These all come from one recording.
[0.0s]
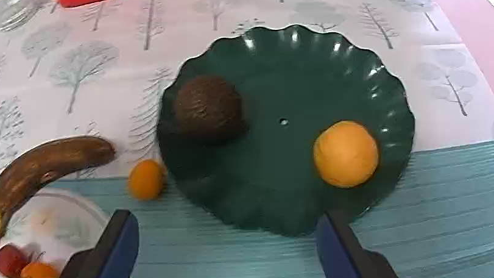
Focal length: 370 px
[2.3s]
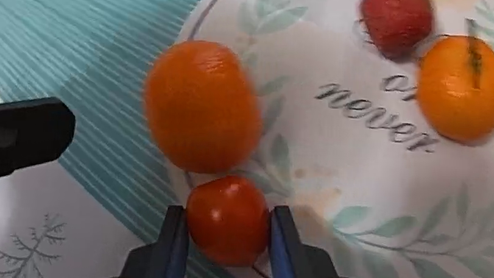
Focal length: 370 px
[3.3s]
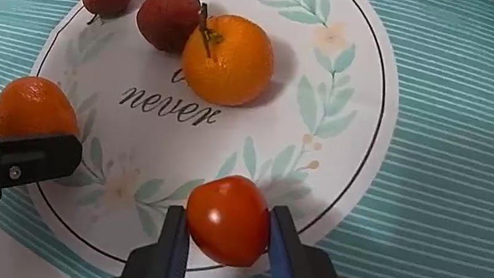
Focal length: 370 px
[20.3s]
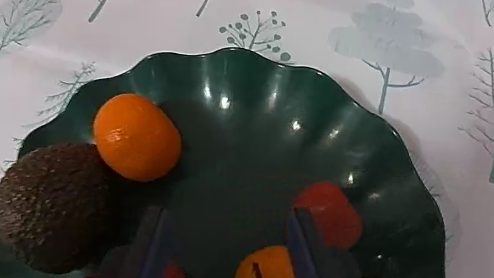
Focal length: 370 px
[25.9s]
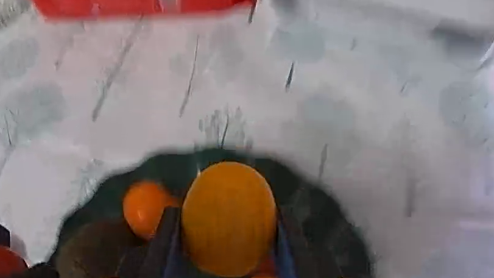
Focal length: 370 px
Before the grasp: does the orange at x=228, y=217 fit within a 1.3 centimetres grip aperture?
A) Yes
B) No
B
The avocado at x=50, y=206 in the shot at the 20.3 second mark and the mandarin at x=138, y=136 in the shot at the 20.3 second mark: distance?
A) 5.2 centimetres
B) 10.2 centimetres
A
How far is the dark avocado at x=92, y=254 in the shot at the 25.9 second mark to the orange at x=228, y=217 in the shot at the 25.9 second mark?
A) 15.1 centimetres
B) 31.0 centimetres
A
